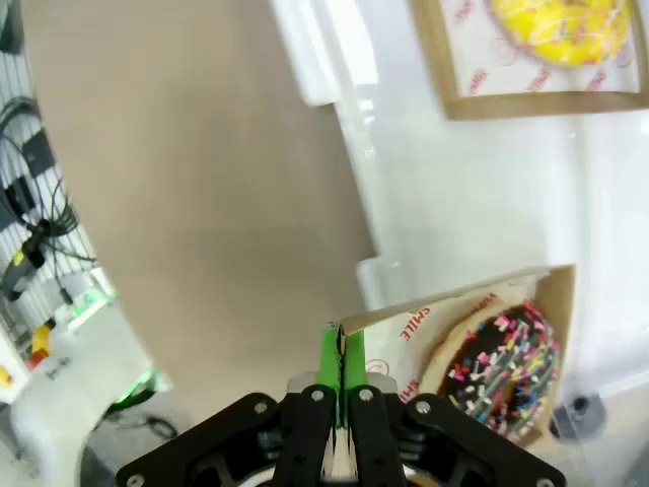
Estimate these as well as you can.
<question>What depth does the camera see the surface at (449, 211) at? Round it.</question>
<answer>23 cm from the camera.</answer>
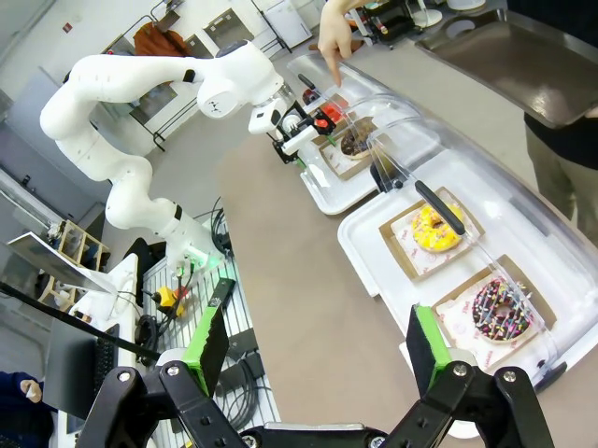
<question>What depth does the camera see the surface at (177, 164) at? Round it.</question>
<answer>368 cm from the camera.</answer>
